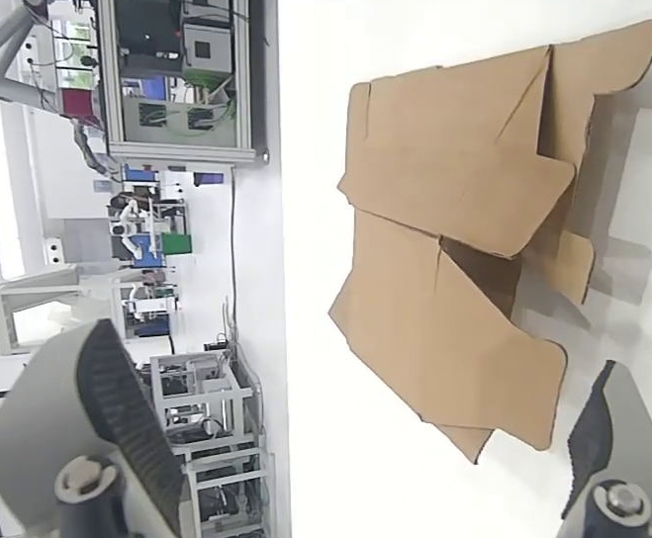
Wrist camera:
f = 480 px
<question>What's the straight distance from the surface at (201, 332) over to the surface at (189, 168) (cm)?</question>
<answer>Roughly 336.4 centimeters</answer>
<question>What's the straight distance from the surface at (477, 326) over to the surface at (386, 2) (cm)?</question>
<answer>Roughly 23.4 centimeters</answer>
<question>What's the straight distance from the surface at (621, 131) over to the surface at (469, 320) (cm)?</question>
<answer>Roughly 8.1 centimeters</answer>
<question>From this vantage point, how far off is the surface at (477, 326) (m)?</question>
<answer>Roughly 0.163 meters</answer>
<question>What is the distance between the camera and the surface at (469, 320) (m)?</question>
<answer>Roughly 0.166 meters</answer>
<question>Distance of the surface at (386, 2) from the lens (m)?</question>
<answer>Roughly 0.309 meters</answer>
